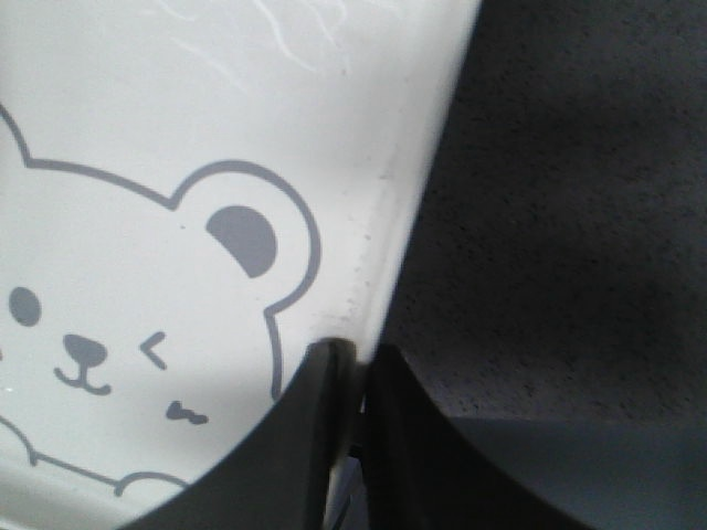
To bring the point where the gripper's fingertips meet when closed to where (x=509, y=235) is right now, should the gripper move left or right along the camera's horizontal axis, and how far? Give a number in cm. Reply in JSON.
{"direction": "right", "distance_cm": 7.3}

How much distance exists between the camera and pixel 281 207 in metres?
0.12

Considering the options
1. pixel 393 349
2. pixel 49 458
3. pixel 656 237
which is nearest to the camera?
pixel 393 349

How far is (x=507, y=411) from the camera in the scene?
25.3 centimetres

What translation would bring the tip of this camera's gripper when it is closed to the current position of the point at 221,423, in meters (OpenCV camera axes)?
(-0.031, 0.012, 0.009)

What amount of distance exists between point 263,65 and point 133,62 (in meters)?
0.03

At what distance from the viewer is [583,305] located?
0.25 m

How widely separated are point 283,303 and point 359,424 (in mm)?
30

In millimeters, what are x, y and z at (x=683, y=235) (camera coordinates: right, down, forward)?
(145, -4, 240)

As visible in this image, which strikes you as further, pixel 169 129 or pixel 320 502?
pixel 169 129

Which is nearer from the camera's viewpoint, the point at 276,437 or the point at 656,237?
the point at 276,437

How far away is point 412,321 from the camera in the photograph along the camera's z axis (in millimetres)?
261

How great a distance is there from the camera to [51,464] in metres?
0.14

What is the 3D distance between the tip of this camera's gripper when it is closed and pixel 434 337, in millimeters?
145

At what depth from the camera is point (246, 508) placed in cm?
6.0

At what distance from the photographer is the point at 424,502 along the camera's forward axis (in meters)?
0.06

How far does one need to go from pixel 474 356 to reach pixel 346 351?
0.16 metres

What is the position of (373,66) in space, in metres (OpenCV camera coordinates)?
(0.005, -0.038, 0.115)

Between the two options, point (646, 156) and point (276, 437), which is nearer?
point (276, 437)

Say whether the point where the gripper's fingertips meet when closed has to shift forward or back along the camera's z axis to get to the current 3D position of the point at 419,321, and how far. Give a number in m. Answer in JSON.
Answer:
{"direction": "forward", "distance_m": 0.140}

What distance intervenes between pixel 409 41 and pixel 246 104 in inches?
1.44

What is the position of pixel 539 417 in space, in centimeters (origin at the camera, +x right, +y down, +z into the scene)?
(8.6, 7.9, 25.0)

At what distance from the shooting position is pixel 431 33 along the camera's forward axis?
111mm

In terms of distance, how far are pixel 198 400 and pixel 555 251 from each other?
7.06 inches

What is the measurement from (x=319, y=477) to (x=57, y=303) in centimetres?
8.8

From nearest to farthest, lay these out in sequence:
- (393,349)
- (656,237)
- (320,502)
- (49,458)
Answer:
1. (320,502)
2. (393,349)
3. (49,458)
4. (656,237)

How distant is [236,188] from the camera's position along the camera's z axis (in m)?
0.12
